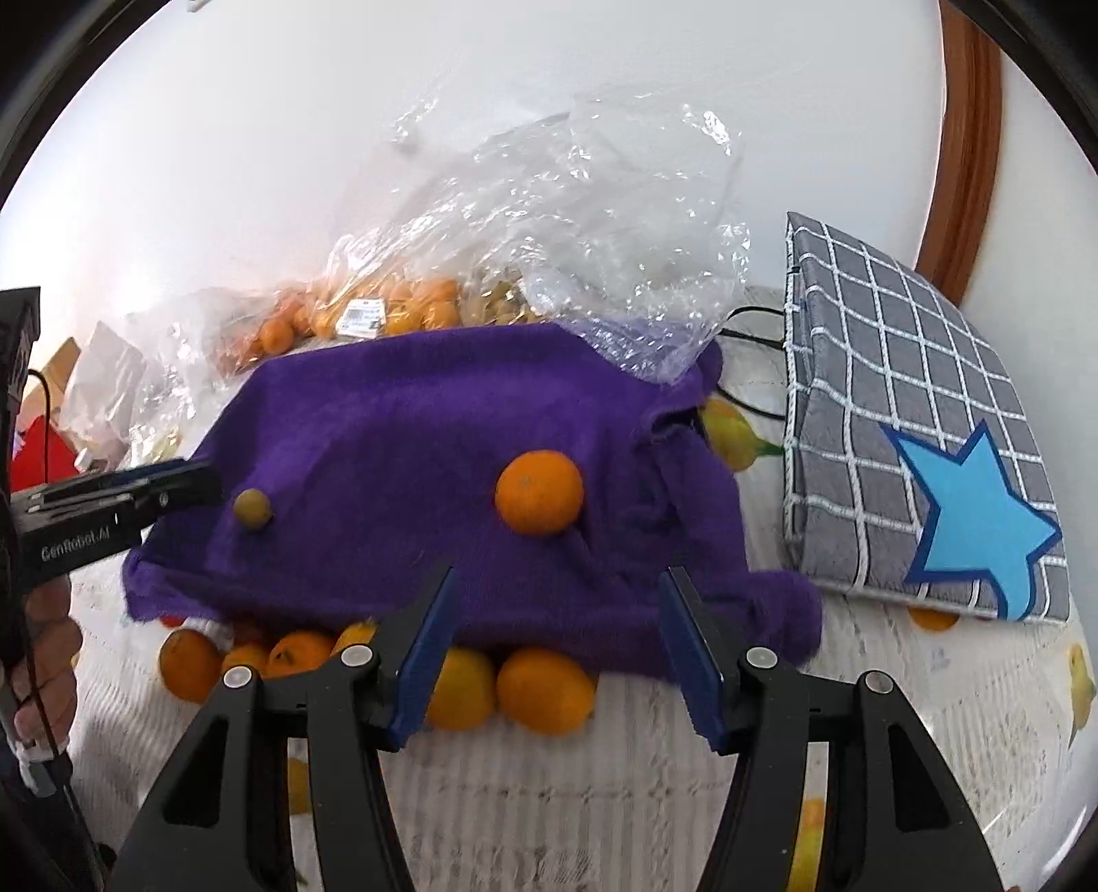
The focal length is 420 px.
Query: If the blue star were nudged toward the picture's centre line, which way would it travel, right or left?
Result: left
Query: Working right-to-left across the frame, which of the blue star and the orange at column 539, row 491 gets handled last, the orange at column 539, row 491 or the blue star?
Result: the orange
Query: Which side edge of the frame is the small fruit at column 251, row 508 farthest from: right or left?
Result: right
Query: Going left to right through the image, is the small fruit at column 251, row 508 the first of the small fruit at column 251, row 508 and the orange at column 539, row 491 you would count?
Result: yes
